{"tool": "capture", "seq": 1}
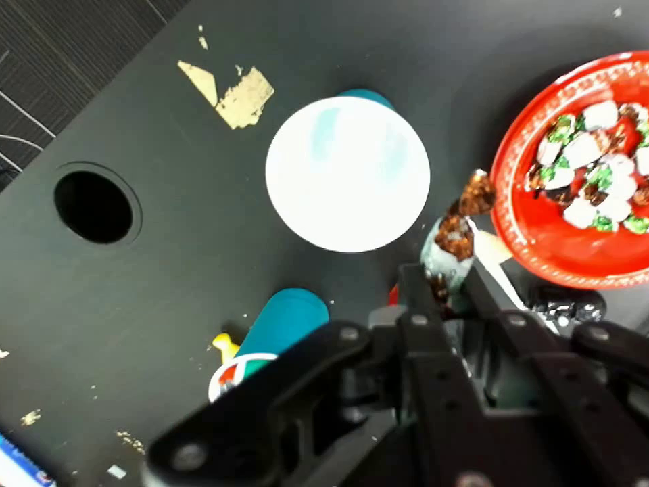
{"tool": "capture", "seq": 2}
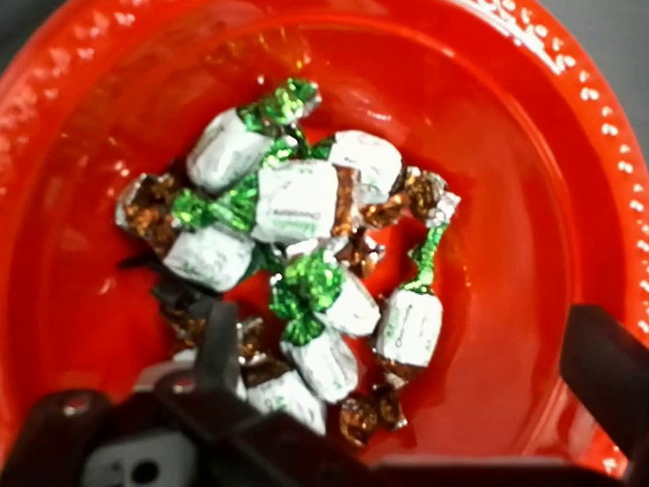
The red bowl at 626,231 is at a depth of 0.163 m.
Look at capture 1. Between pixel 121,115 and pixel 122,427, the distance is 0.390 m.
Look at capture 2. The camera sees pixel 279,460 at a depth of 0.087 m.
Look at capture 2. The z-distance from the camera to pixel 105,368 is 0.152 m.
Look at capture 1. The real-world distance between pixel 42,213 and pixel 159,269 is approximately 0.116 m.
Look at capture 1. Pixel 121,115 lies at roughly 0.419 m from the camera.
